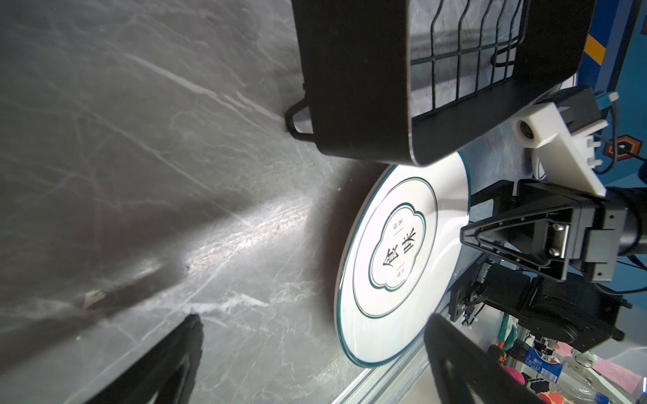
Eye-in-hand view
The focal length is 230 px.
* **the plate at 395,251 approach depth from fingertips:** 10.8 cm
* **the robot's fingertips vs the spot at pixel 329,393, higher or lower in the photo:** higher
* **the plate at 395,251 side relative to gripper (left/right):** right
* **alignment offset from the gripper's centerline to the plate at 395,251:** 7.8 cm right / 5.1 cm down
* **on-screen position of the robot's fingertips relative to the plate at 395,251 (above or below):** below
